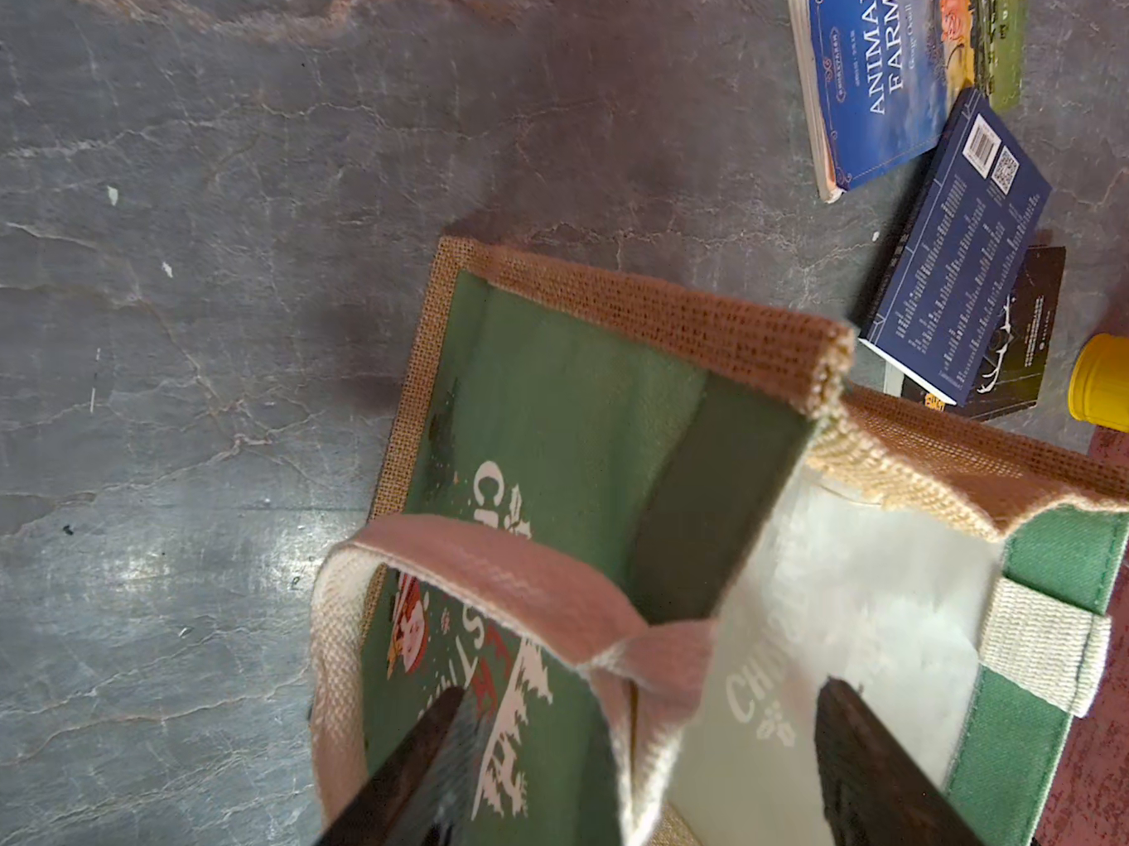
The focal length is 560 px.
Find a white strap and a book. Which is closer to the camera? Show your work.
White strap: at (1046, 642), depth ~ 21.3 cm
Book: at (952, 270), depth ~ 43.3 cm
Depths: 21.3 < 43.3
Closer to the camera: white strap
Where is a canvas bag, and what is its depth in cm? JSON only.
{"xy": [677, 387], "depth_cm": 11.2}
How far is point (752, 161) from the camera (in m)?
0.347
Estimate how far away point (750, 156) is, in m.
0.346
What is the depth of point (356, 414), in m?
0.272
